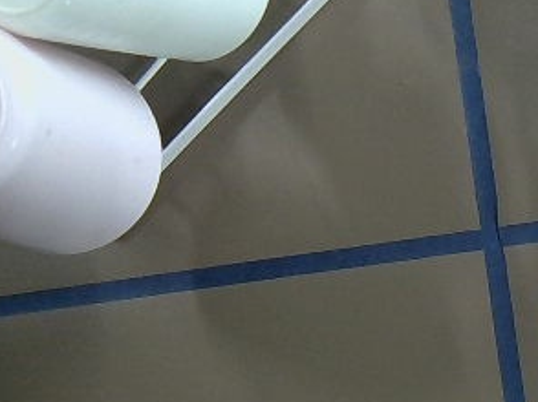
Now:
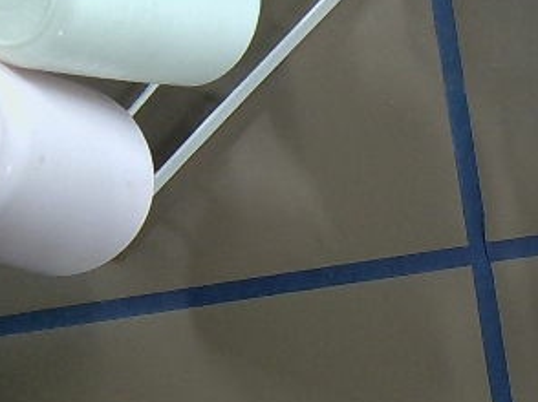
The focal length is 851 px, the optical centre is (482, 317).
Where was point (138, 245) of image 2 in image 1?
[144, 225]
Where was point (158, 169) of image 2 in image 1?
[165, 145]
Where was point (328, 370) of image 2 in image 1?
[336, 354]
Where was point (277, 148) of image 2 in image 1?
[286, 128]
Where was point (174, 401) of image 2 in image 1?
[179, 384]
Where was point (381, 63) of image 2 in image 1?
[394, 41]
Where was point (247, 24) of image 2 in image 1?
out of view
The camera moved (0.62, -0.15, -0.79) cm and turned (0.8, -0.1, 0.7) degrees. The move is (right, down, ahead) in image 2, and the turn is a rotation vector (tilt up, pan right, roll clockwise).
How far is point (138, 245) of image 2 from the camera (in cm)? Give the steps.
Same point in image 1: (144, 225)
Lens distortion: small
With the camera's turn undone = (144, 225) rotated by (-0.8, 0.1, -0.7) degrees = (145, 241)
Parallax in x = 145 - 138 = 7 px, too small to triangulate
Depth ≈ 41.8 cm
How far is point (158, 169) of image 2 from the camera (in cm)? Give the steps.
Same point in image 1: (165, 145)
Lens distortion: small
With the camera's turn undone = (165, 145) rotated by (-0.8, 0.1, -0.7) degrees = (166, 161)
Parallax in x = 166 - 158 = 8 px, too small to triangulate
Depth ≈ 41.5 cm
